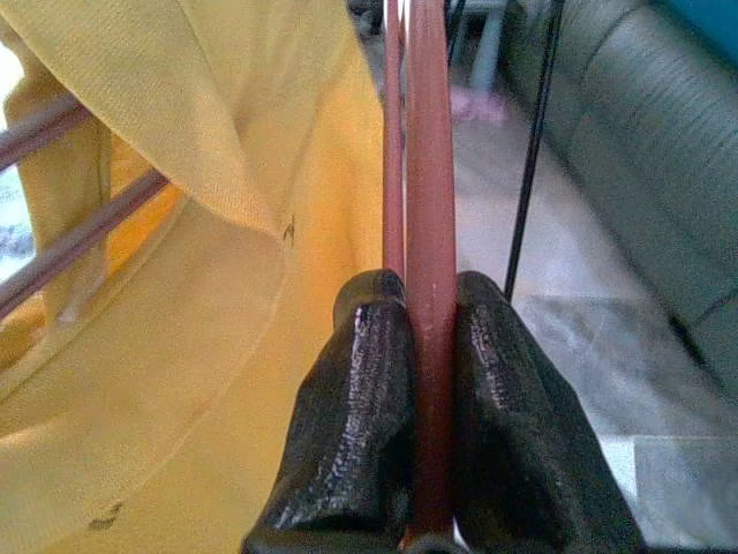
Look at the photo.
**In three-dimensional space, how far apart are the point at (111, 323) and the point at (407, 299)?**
about 134 mm

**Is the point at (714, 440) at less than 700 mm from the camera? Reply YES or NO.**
NO

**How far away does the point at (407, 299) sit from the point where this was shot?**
about 79 mm

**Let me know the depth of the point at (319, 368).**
about 67 mm

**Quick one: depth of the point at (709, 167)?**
about 782 mm

